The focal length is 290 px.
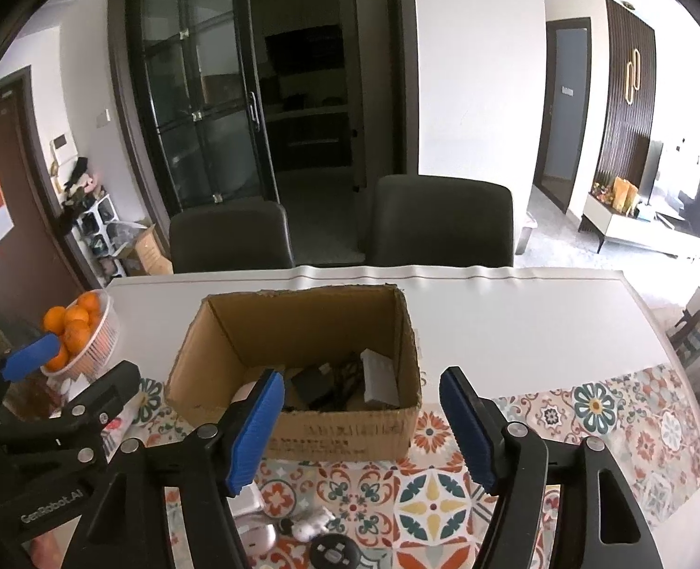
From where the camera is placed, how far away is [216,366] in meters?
0.33

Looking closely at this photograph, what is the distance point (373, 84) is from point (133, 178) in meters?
1.45

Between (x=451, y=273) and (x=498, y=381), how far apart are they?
24.9 centimetres

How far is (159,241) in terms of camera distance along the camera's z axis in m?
1.58

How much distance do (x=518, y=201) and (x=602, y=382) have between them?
1222 mm

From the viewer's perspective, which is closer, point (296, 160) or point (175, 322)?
point (175, 322)

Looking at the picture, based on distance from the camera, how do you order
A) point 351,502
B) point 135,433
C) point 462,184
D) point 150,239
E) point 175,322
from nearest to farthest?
point 351,502, point 135,433, point 175,322, point 462,184, point 150,239

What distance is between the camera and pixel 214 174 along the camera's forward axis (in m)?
1.43

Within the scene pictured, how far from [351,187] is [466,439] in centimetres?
283.3

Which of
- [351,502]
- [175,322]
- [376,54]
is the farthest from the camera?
[376,54]

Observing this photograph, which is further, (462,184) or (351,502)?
(462,184)

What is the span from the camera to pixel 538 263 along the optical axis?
5.617 feet

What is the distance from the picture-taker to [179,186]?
1.48 m

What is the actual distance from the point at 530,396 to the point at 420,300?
0.25 meters

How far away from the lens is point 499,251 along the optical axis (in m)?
0.68

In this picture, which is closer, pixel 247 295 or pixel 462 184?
pixel 247 295

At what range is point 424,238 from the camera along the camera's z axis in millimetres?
712

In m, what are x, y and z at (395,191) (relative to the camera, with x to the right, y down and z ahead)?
(0.111, -0.232, 0.692)

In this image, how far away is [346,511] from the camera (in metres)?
0.25

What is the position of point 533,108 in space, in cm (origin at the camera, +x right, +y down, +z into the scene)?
(82.7, -82.5, 94.9)

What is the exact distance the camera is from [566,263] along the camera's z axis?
1694 millimetres

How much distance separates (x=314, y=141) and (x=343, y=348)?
9.992 feet

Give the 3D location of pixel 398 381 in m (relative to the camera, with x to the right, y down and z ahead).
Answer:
(0.061, 0.123, 0.351)
